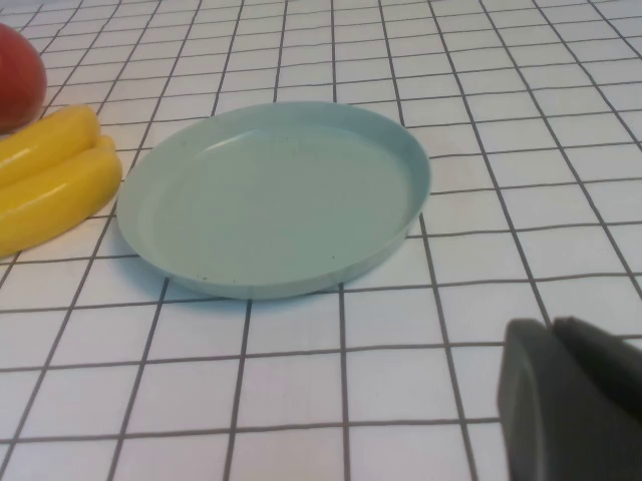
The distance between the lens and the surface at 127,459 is 0.258 m.
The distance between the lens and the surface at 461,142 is 0.425 m.
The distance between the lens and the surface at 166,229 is 0.372 m.
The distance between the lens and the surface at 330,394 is 0.273 m.
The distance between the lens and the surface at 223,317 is 0.316 m.
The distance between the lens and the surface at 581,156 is 0.398 m.
